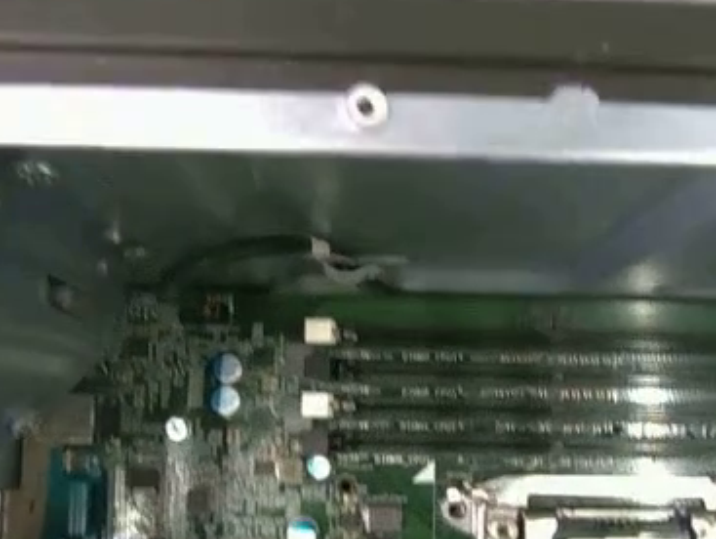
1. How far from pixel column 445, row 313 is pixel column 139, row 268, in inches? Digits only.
3.6
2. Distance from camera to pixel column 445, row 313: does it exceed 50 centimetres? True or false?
False.
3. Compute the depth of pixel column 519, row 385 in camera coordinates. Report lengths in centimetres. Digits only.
23.0
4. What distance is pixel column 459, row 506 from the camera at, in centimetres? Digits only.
22.3
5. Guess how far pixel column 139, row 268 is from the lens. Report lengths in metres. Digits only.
0.188
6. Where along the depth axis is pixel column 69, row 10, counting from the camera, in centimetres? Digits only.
8.6
